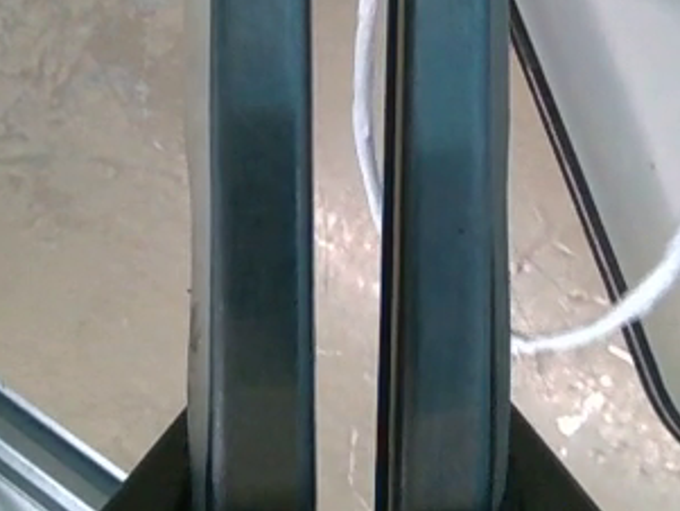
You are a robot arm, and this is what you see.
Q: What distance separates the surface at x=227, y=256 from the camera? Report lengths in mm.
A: About 76 mm.
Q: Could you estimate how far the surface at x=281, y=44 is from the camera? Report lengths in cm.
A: About 7.6 cm.
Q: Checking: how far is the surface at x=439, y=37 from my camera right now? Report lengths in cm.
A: About 7.8 cm.
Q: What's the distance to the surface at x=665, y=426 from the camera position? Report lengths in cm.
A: About 28.4 cm.
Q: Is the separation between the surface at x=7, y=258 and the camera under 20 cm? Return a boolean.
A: False
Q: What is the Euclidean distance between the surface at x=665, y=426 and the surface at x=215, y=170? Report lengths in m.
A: About 0.244 m.
